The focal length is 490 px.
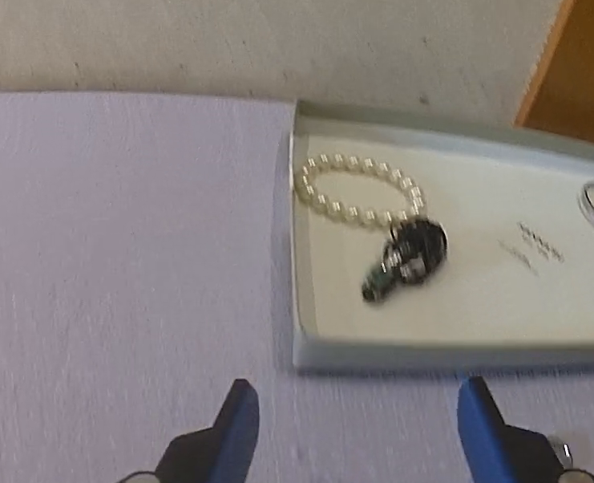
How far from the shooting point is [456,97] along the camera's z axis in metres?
0.376

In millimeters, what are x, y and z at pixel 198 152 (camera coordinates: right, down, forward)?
(-63, -56, 305)

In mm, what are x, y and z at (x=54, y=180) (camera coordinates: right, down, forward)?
(-150, -39, 275)

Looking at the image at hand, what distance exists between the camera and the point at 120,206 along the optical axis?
263mm

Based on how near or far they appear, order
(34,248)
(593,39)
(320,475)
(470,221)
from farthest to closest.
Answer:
1. (593,39)
2. (470,221)
3. (34,248)
4. (320,475)

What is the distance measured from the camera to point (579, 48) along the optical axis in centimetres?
31.7

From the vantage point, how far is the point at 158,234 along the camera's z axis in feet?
0.823

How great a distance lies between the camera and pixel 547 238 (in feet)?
0.927

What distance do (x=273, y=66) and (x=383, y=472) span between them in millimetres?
300

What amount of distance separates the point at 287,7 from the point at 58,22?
18.3cm

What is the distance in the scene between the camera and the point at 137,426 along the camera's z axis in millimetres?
175

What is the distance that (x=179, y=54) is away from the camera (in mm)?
358

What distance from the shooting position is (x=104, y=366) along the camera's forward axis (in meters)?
0.193

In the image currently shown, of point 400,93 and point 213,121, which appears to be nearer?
point 213,121

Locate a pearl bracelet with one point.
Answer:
(358, 193)

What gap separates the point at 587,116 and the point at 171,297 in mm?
359

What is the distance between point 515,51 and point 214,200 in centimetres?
26.0

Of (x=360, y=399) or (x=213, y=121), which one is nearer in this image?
(x=360, y=399)
